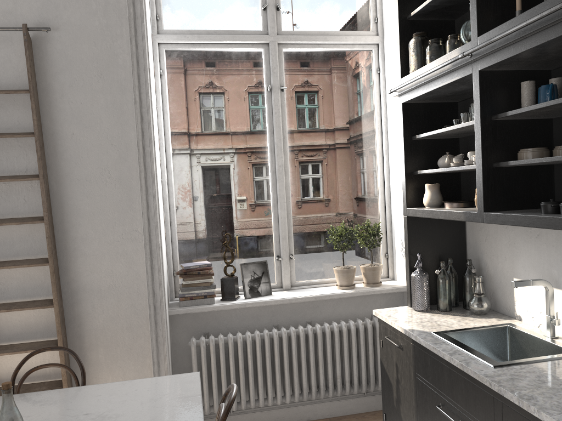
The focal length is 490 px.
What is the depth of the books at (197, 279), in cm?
352.9
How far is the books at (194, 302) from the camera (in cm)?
351.7
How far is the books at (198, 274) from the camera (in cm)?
352.0
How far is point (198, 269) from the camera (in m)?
3.51
